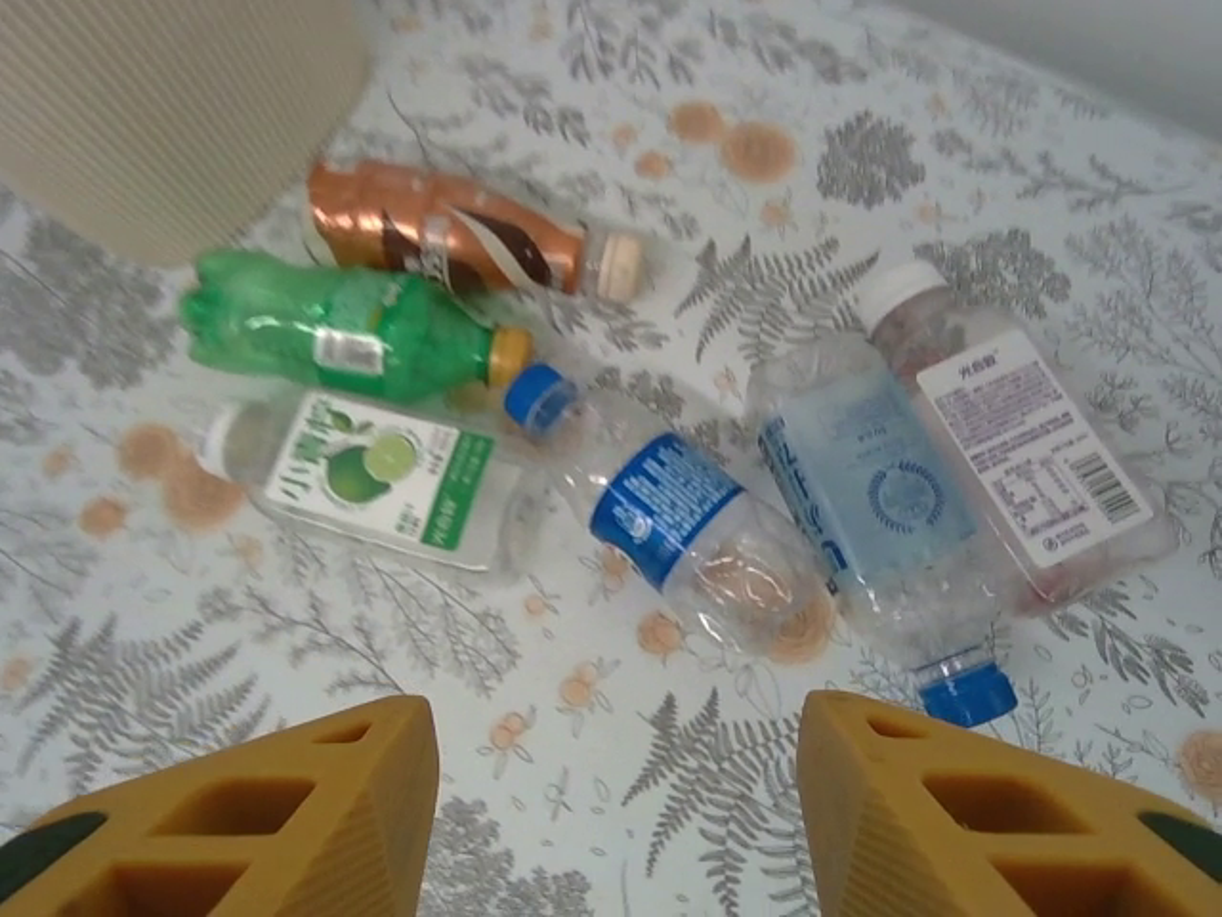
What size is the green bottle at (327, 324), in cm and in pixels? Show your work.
Real span ≈ 16.1 cm
Edges: (182, 298), (530, 361)
Apparent span = √((530 - 182)² + (361 - 298)²) = 354 px
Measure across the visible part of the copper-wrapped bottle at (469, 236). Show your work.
Real span ≈ 16.0 cm
Edges: (310, 199), (637, 276)
Apparent span = √((637 - 310)² + (276 - 199)²) = 336 px
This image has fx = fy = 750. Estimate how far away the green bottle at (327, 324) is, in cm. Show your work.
Depth = focal length · real span / apparent span = 750 · 16.1 / 354 = 34.1 cm
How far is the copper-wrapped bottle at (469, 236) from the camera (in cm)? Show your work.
Depth = focal length · real span / apparent span = 750 · 16.0 / 336 = 35.7 cm
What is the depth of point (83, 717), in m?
0.34
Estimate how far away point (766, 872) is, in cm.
29.9
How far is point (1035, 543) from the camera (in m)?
0.29
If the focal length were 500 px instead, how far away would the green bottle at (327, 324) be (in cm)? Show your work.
Depth = focal length · real span / apparent span = 500 · 16.1 / 354 = 22.7 cm
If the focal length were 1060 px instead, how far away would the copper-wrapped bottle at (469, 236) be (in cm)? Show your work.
Depth = focal length · real span / apparent span = 1060 · 16.0 / 336 = 50.5 cm
